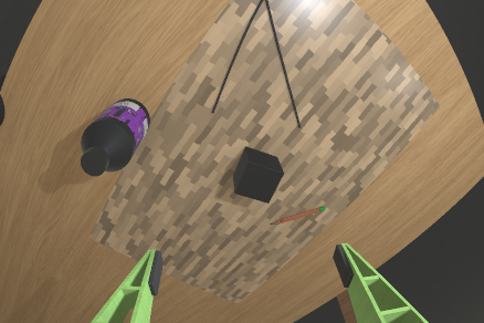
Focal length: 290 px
how far left-right is point (196, 235) relative to the hand
Answer in a sentence. Answer: The sideways correction needed to align the end effector with point (196, 235) is 0.060 metres to the left.
Report fingertip-to-pencil at (298, 216) range. Answer in a sentence. Answer: The distance from the fingertips to the pencil at (298, 216) is 0.404 metres.
How far must the arm move sideways so the gripper is aligned with the bottle at (114, 137)? Answer in a sentence. Answer: The arm's lateral step to align the jaws with the bottle at (114, 137) is 0.132 metres to the left.
Which one are the fingertips closer to: point (323, 123) or the cube at (258, 175)? Answer in a sentence. Answer: If you compare point (323, 123) and the cube at (258, 175), the one nearest the gripper jaws is the cube at (258, 175).
How far must you still advance to be level with the bottle at (114, 137)? Answer in a sentence. Answer: The remaining forward travel before the fingers are even with the bottle at (114, 137) is 0.205 metres.
Measure how far point (124, 174) is from the gripper's fingertips. Tell me briefly. Answer: Straight-line range from the fingertips to point (124, 174): 0.387 metres.
